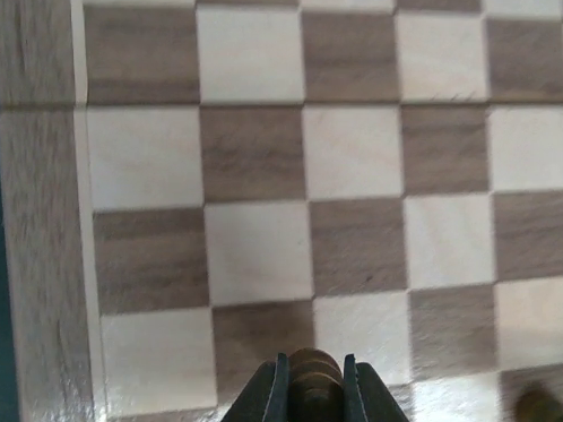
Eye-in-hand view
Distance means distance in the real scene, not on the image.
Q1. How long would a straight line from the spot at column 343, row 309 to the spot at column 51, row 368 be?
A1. Approximately 85 millimeters.

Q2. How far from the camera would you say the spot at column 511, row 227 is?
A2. The camera is 142 millimeters from the spot at column 511, row 227.

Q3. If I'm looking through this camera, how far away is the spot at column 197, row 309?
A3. The depth is 130 millimeters.

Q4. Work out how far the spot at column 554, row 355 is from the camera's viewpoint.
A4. 142 millimeters or so.

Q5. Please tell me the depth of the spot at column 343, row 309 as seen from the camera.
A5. Depth: 135 millimeters.

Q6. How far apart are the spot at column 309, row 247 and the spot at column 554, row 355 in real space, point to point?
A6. Looks like 94 millimeters.

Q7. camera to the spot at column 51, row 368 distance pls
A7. Somewhere near 126 millimeters.

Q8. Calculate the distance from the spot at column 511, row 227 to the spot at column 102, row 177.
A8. It's about 128 millimeters.

